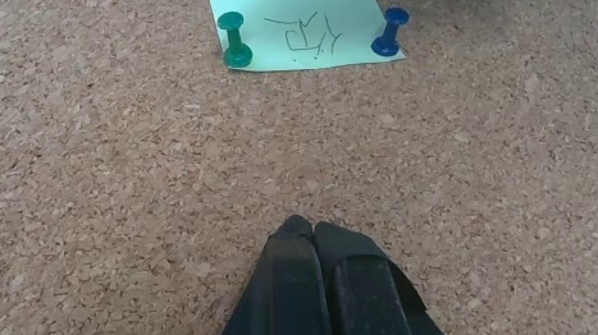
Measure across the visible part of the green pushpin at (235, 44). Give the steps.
Actual span ≈ 1.5 cm
Opposite edges: (230, 11), (240, 68)
Span in the image = √((240 − 230)² + (68 − 11)²) = 58 px
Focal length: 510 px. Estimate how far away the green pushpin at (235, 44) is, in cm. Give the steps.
Distance from the camera = focal length × actual span ÷ span in the image = 510 × 1.5 ÷ 58 = 13.2 cm
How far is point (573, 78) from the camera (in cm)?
14.4
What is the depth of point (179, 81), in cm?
13.2
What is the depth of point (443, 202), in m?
0.117
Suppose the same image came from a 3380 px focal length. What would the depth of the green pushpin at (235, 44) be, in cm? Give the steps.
Distance from the camera = focal length × actual span ÷ span in the image = 3380 × 1.5 ÷ 58 = 87.4 cm
